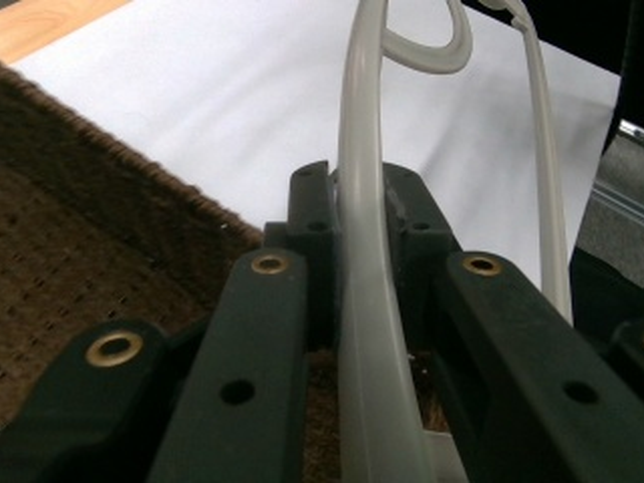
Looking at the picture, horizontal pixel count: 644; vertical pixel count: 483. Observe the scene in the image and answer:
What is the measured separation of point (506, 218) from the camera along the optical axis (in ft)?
1.277

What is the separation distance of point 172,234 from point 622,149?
4.983 feet

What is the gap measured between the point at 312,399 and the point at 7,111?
24.7cm

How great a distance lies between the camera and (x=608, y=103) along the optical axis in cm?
51.0

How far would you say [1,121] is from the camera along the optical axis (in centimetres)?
26.7

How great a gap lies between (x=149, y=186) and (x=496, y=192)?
1.024 ft

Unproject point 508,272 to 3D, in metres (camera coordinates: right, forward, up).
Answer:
(0.033, 0.078, -0.006)

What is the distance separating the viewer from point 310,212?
0.096 m

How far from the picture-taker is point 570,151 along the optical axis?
0.451 metres

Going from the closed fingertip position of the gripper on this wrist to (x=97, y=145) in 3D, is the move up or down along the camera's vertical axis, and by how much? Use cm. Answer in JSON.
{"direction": "up", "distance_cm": 4.2}

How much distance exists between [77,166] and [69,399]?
0.233 metres

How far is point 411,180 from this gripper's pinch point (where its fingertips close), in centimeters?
2.0

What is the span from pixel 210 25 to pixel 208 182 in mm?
212

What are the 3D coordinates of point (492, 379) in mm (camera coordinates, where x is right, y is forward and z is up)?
(24, 62, -20)

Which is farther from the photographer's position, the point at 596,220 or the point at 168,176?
the point at 596,220

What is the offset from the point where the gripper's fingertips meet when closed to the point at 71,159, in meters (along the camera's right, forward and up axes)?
(-0.149, 0.142, 0.042)

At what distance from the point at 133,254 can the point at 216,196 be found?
0.252 ft

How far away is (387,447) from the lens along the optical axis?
0.223 feet

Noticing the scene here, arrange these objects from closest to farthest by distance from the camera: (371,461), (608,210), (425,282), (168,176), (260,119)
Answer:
1. (371,461)
2. (425,282)
3. (168,176)
4. (260,119)
5. (608,210)

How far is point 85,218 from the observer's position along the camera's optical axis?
0.313 meters

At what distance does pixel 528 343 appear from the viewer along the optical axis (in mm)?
61

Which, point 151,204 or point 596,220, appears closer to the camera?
point 151,204

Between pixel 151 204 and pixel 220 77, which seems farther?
pixel 220 77

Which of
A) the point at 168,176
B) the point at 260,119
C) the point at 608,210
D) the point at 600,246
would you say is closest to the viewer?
the point at 168,176

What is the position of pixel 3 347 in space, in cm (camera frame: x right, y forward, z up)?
(-19.0, 25.9, -6.3)

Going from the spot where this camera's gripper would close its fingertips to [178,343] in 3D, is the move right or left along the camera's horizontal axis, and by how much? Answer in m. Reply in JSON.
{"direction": "left", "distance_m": 0.031}

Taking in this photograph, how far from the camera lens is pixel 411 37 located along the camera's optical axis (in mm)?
516
